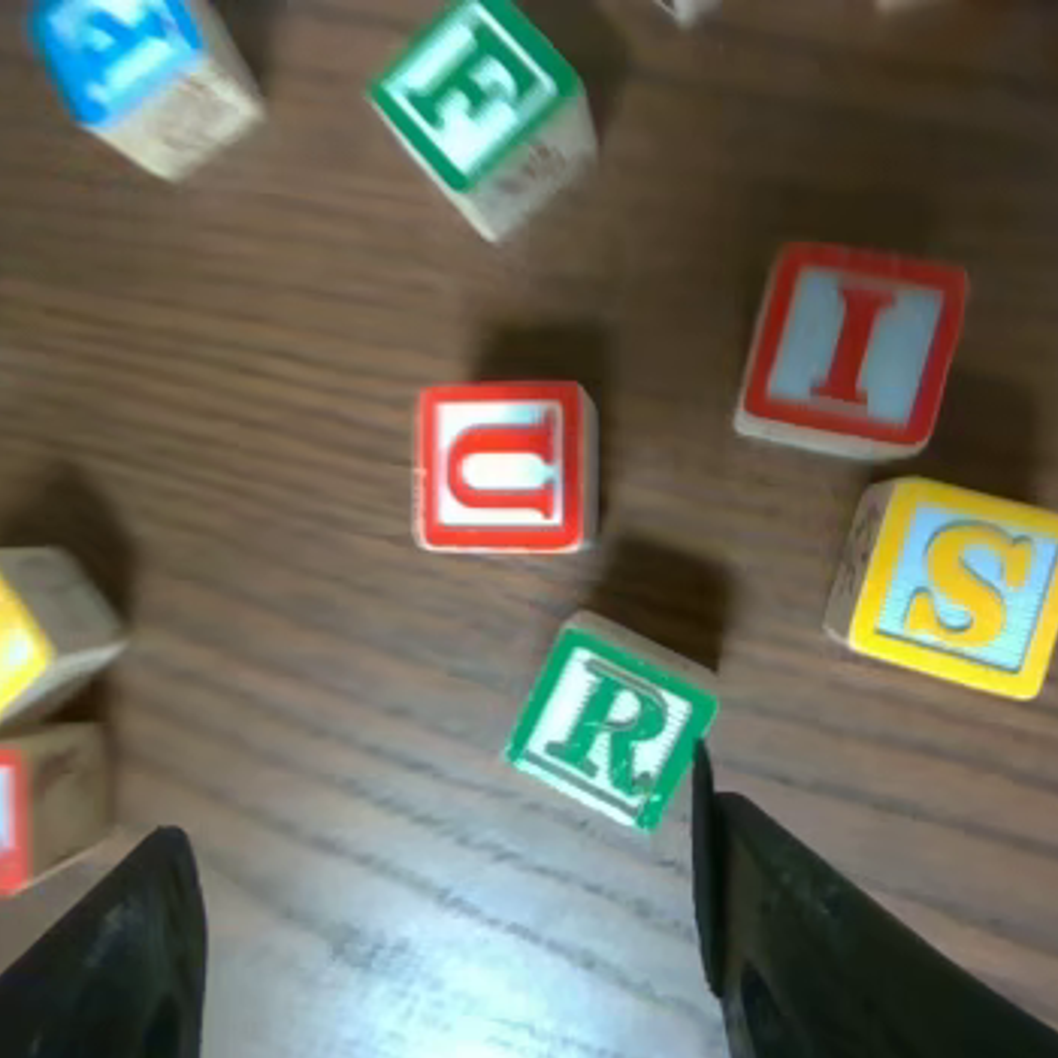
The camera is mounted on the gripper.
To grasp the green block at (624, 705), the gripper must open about 2.9 cm.
